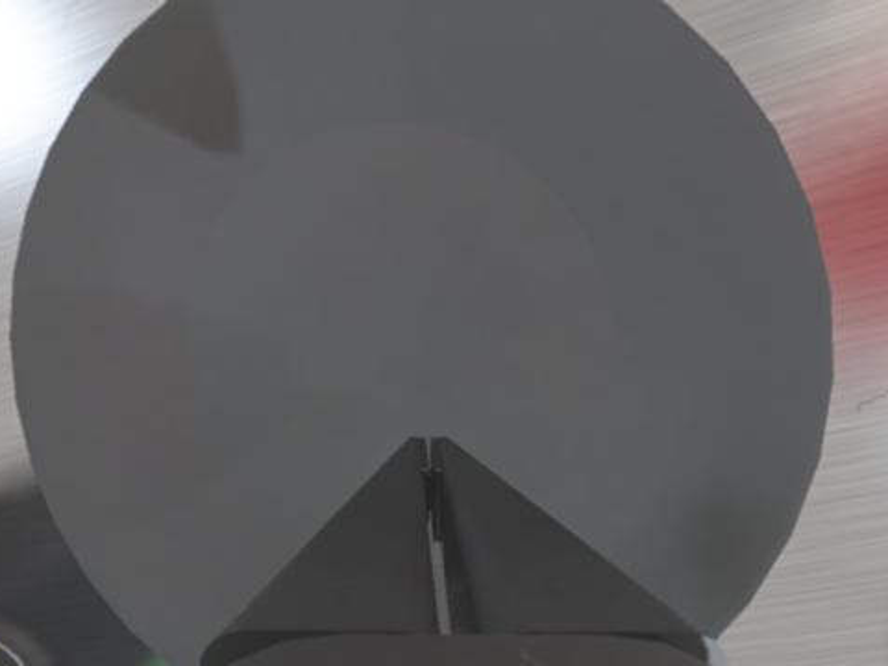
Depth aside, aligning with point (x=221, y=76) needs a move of 0.058 m to the left and 0.081 m up.
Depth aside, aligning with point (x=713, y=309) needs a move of 0.075 m to the right and 0.024 m up.
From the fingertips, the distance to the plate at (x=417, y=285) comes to 0.077 m.
